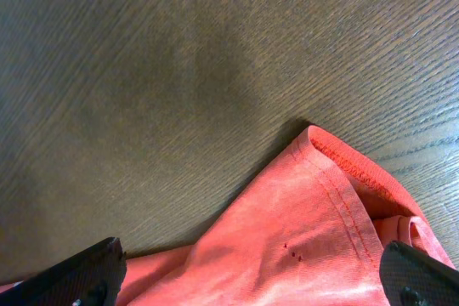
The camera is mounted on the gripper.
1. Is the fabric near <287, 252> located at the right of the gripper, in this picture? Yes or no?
yes
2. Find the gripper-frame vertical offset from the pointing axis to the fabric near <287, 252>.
down 7.0 cm
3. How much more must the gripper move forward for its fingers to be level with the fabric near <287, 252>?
7.2 cm
